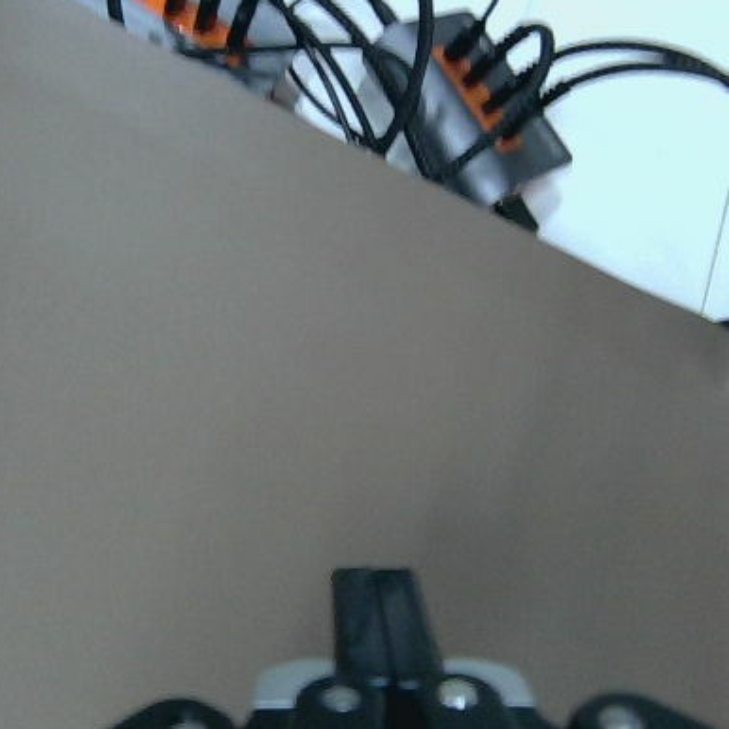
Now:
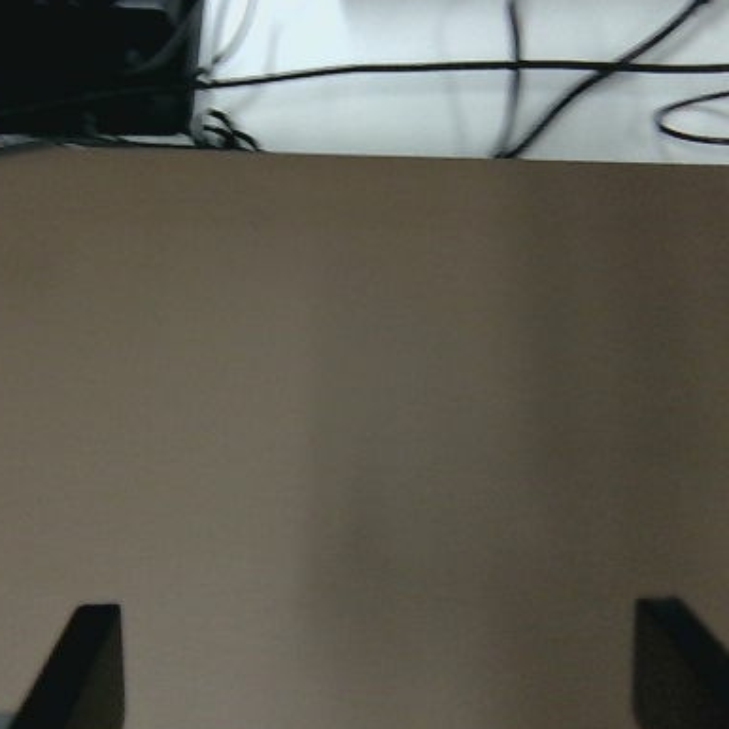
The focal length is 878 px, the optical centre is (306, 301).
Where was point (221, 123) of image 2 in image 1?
out of view
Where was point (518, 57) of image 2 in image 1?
out of view
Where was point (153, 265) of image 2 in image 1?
out of view
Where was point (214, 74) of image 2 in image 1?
out of view
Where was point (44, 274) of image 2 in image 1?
out of view
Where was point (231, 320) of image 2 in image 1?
out of view
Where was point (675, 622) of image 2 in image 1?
on the gripper
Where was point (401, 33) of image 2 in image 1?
out of view
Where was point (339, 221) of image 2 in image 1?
out of view
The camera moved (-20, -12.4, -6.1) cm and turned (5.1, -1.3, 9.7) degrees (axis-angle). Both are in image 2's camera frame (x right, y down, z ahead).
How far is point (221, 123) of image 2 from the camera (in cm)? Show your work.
Same point in image 1: out of view, so can't triangulate
Estimated depth ≈ 48.5 cm
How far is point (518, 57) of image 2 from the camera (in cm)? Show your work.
Same point in image 1: out of view, so can't triangulate
Estimated depth ≈ 49.0 cm
